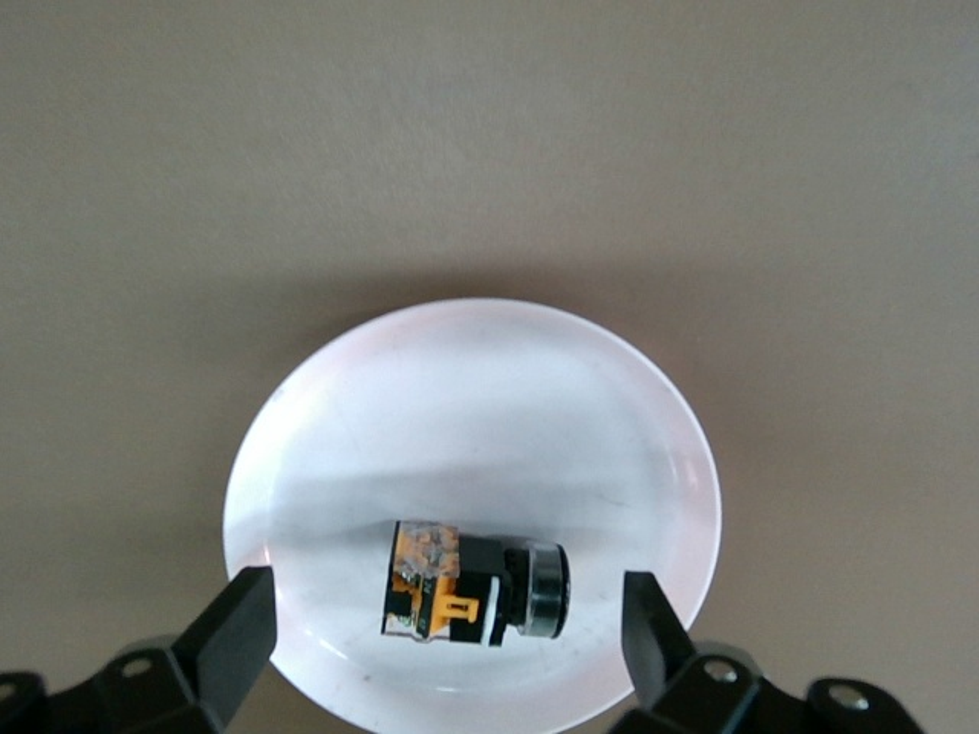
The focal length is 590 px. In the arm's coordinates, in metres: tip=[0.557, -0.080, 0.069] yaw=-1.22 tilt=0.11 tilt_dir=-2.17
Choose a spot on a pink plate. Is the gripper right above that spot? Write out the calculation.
Pink plate: at (476, 415)
Spot straight below the gripper: (452, 484)
Error right in the picture: about 0.010 m
Error up in the picture: about 0.028 m
Picture right, in the arm's axes = (cos(yaw), sin(yaw)) = (cos(-1.22), sin(-1.22)) = (0.344, -0.939)
Picture up, in the arm's axes = (-sin(yaw), cos(yaw)) = (0.939, 0.344)
Move = error right * picture right + error up * picture up = 0.010 * (0.344, -0.939) + 0.028 * (0.939, 0.344) = (0.030, 0.000) m
New position = tip + move = (0.557, -0.080) + (0.030, 0.000) = (0.587, -0.080) m
Length of the move = sqrt(0.030^2 + 0.000^2) = 0.030 m
Lined up (within 0.02 m)? 0.030 >= 0.02, so no
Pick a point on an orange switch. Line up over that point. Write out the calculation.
Orange switch: at (476, 589)
Spot straight below the gripper: (452, 484)
Error right in the picture: about 0.007 m
Error up in the picture: about -0.026 m
Picture right, in the arm's axes = (cos(yaw), sin(yaw)) = (cos(-1.22), sin(-1.22)) = (0.344, -0.939)
Picture up, in the arm's axes = (-sin(yaw), cos(yaw)) = (0.939, 0.344)
Move = error right * picture right + error up * picture up = 0.007 * (0.344, -0.939) + (-0.026) * (0.939, 0.344) = (-0.022, -0.016) m
New position = tip + move = (0.557, -0.080) + (-0.022, -0.016) = (0.535, -0.096) m
Length of the move = sqrt((-0.022)^2 + (-0.016)^2) = 0.027 m
Already lined up (within 0.02 m)? 0.027 >= 0.02, so no
